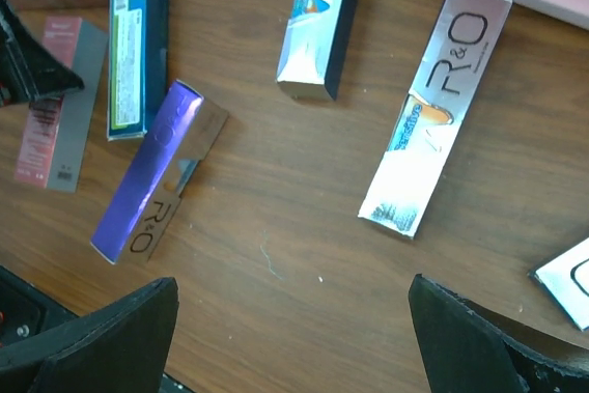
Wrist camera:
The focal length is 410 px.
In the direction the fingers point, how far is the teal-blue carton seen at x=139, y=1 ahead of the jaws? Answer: 37.1 centimeters.
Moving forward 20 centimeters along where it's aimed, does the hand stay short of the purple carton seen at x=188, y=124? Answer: Yes.
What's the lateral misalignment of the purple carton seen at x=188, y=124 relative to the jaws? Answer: 10.0 centimeters to the left.
